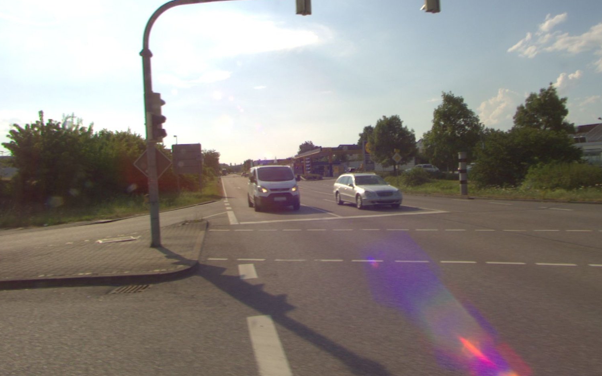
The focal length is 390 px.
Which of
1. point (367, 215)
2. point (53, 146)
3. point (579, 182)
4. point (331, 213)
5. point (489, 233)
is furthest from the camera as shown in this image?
point (53, 146)

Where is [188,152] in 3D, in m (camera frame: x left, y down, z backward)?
(9.99, -3.03, -35.31)

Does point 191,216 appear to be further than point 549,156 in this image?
No

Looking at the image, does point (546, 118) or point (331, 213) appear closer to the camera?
point (331, 213)

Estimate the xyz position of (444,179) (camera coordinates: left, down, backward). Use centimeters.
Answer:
(-1560, -91, -4239)

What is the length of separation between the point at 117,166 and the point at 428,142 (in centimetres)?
3296

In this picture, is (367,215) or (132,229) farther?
(367,215)

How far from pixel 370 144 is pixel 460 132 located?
39.7 ft

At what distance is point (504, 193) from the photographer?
20989mm

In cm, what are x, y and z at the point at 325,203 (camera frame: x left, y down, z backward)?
(-134, 80, -2135)

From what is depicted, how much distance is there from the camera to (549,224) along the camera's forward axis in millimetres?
10854

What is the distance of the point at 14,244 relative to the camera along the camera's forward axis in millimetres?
10614

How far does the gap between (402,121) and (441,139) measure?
30.0ft

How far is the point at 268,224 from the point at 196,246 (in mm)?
3959

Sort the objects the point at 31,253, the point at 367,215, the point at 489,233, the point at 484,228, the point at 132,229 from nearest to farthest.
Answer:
the point at 31,253 → the point at 489,233 → the point at 484,228 → the point at 132,229 → the point at 367,215

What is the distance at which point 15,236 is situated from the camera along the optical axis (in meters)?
12.7

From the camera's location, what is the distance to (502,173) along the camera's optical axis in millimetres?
24670

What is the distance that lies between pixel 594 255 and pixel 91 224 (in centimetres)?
1621

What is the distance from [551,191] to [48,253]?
72.7 ft

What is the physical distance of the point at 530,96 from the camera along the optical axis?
36117 mm

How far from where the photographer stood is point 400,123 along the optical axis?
5121 cm

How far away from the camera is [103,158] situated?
2773 cm

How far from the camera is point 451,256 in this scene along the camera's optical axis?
699cm
